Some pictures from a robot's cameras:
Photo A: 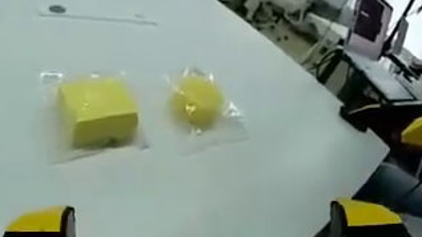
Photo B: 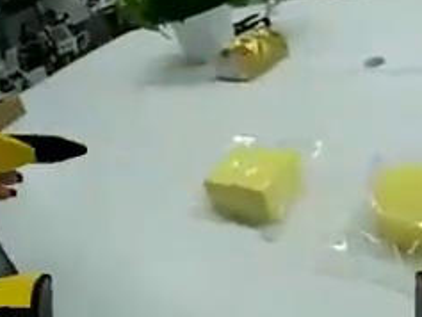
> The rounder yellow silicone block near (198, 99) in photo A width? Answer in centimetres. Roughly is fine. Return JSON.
{"answer_cm": 8}
